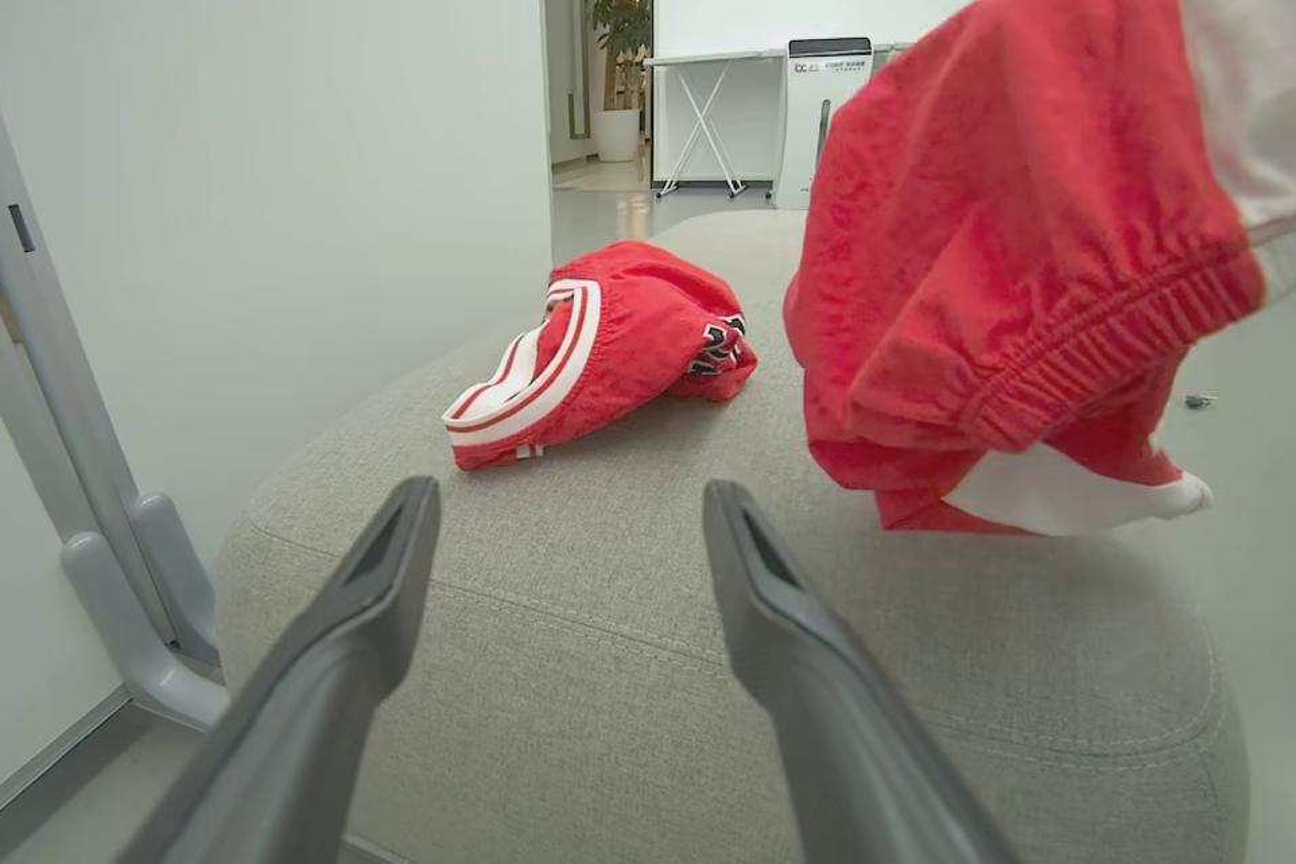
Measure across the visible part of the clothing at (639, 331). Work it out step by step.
True size ≈ 15.2 cm
Edges: (493, 375), (737, 302)
Size in the image = √((737 − 493)² + (375 − 302)²) = 255 px
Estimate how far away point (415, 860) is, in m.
0.41
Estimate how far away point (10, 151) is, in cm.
46.6
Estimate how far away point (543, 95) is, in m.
1.18
